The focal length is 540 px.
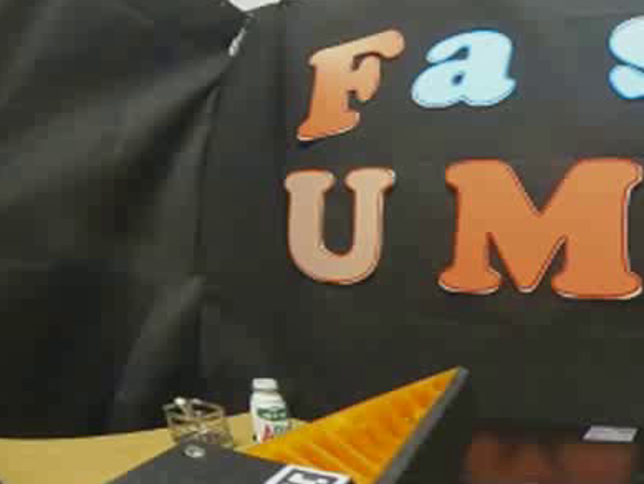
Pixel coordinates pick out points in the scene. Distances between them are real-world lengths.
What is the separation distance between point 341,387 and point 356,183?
49.7 cm

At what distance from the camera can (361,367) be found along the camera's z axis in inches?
44.48

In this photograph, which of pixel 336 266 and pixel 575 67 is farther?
pixel 336 266

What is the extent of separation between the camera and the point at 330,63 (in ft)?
4.228

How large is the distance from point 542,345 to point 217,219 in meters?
0.905

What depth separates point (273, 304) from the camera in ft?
4.289

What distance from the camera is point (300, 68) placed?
4.511 ft

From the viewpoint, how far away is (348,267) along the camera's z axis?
116.8 cm

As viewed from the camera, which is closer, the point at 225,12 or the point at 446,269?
the point at 446,269

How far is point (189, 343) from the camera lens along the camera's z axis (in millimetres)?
1433

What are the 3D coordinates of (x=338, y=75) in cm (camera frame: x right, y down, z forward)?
(1.7, -44.3, 126.6)

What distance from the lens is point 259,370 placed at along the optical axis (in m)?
1.325

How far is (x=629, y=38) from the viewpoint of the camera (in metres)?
0.833

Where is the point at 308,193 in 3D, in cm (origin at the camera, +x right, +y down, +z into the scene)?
(-3.2, -12.3, 126.0)

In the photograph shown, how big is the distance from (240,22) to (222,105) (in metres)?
0.310

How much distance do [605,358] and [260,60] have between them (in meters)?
1.216
